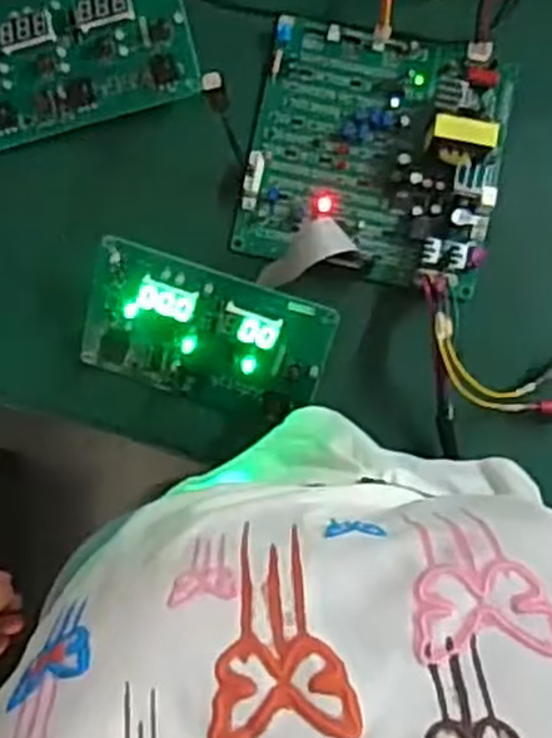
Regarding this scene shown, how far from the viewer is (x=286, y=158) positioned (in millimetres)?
656

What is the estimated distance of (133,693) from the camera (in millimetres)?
249

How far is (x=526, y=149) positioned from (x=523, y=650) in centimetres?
53.6

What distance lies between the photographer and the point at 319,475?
0.491m

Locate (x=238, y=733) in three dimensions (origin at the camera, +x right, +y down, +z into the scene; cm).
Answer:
(-1.0, 9.8, 23.9)

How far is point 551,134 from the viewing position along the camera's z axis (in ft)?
2.289

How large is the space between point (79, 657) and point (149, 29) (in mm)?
494

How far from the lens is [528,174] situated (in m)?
0.708

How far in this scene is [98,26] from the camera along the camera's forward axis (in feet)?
2.097

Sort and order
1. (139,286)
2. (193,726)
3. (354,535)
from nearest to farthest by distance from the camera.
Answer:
(193,726) → (354,535) → (139,286)

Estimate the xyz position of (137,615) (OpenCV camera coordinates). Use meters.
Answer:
(-0.042, 0.075, 0.272)

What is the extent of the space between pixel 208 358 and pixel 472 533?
0.348 meters

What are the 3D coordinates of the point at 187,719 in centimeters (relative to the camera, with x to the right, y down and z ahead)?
(-2.4, 9.6, 24.3)

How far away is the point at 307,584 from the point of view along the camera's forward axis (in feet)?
0.903

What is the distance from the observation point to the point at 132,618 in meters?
0.272

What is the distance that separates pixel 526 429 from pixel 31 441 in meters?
0.947

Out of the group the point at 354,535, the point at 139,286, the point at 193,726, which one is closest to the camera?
the point at 193,726

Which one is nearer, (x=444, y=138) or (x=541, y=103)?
(x=444, y=138)

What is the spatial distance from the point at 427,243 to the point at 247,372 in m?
0.155

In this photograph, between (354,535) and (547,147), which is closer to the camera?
(354,535)

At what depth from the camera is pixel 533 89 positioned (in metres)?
0.701

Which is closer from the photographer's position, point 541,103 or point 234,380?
point 234,380

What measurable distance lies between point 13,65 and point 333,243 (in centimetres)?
26.9
